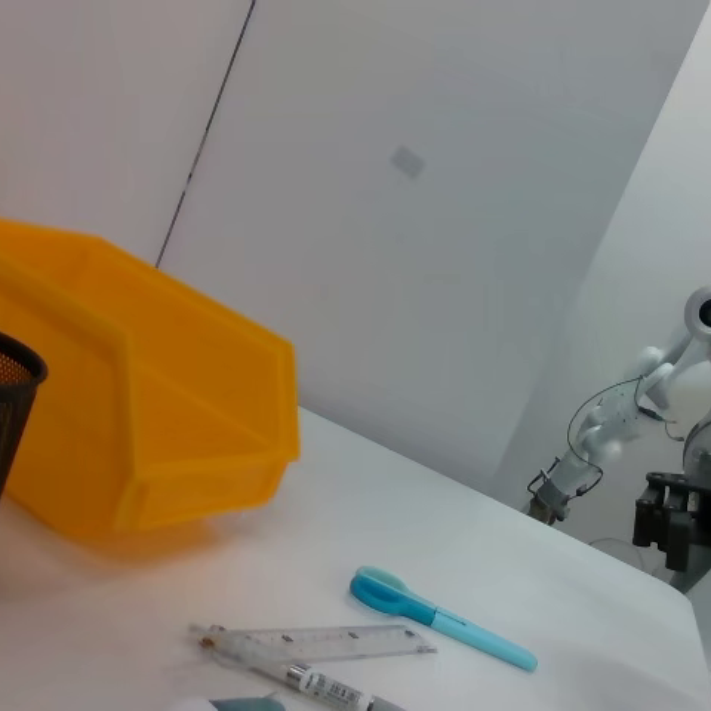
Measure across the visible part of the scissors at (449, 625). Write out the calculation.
True size ≈ 12.3 cm
Edge pixels: (353, 577), (535, 668)
Apparent size = sqrt((535 - 353)^2 + (668 - 577)^2) = 203 px
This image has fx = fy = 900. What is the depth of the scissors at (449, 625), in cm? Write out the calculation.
Distance from the camera = focal length * true size / apparent size = 900 * 12.3 / 203 = 54.5 cm
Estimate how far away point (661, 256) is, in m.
2.41
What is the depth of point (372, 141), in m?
0.88
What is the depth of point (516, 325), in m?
0.89
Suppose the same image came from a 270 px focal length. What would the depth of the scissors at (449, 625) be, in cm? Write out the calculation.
Distance from the camera = focal length * true size / apparent size = 270 * 12.3 / 203 = 16.4 cm
